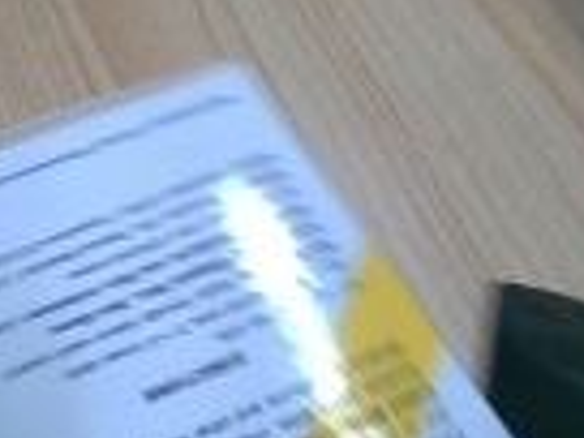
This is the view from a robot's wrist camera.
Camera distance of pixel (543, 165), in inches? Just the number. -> 6.4
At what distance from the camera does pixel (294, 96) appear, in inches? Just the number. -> 6.6
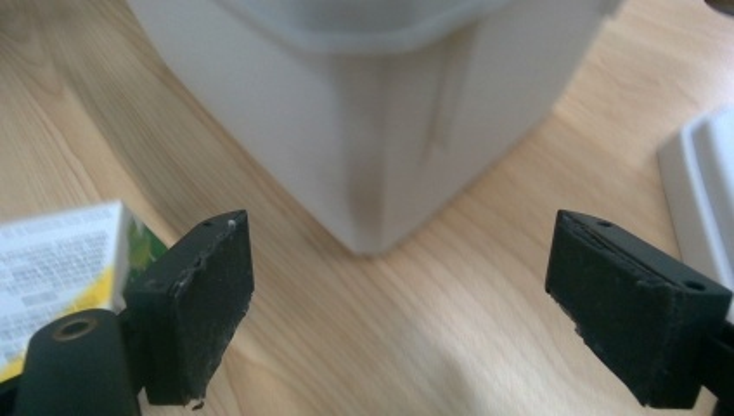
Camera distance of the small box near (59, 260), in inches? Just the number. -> 5.0
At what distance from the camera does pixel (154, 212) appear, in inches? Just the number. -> 7.5
